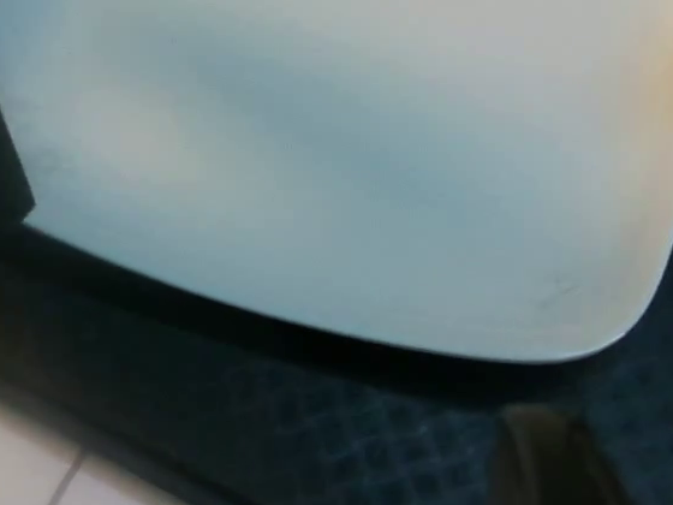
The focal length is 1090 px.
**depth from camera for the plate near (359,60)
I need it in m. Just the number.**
0.385

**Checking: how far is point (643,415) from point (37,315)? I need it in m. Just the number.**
0.189

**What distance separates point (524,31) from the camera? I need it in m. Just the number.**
0.390

